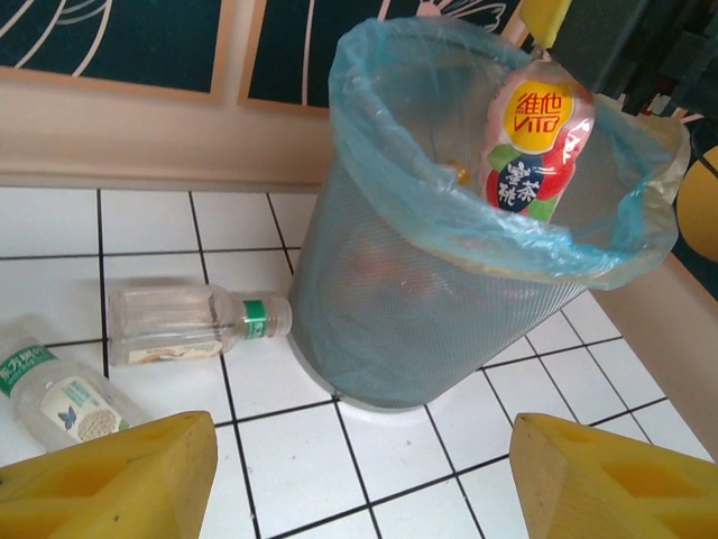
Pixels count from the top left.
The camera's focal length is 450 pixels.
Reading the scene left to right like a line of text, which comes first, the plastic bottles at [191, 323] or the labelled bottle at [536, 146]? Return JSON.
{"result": "the plastic bottles"}
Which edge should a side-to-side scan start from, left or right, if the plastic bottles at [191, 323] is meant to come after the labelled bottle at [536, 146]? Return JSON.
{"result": "right"}
